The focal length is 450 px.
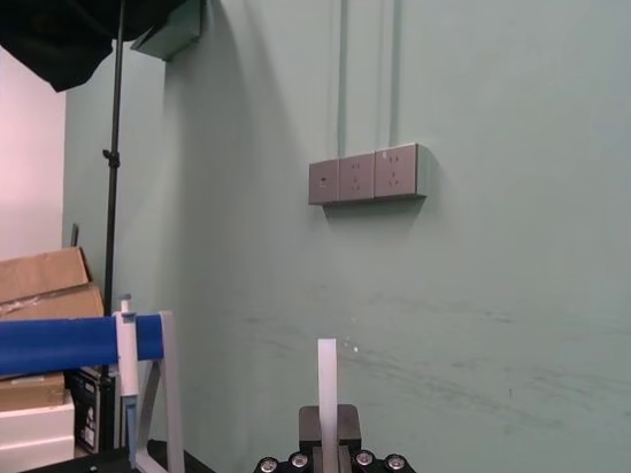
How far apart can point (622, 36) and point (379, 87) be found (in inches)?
15.22

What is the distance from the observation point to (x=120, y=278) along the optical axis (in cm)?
175.3

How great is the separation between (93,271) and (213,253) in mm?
1023

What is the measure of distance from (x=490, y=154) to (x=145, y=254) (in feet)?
4.12

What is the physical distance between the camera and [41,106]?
2322 millimetres

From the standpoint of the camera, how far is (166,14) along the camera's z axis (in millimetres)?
1155

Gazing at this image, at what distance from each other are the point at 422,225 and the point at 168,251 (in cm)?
95.2

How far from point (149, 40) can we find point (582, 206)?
1.32 metres

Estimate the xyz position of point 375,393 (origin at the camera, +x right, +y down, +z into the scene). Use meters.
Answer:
(0.112, 0.297, 0.845)

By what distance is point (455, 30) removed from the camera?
0.77m

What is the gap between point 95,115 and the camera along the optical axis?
6.774ft

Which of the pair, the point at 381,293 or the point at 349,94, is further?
the point at 349,94

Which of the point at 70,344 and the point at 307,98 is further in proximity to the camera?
the point at 307,98

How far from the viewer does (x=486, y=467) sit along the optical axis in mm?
688

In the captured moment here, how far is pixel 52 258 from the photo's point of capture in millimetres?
1659

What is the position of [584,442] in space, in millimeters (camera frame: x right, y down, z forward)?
(358, 275, 598)

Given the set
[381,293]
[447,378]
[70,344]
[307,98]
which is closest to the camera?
[70,344]

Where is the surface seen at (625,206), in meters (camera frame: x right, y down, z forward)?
(0.393, -0.038, 0.586)

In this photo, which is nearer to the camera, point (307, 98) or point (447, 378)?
point (447, 378)

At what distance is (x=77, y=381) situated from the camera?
1.65 metres

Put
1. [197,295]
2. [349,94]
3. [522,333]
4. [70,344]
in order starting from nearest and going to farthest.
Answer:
[70,344] < [522,333] < [349,94] < [197,295]

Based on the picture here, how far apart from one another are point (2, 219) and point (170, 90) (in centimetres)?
135.6

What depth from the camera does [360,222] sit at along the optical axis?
893mm
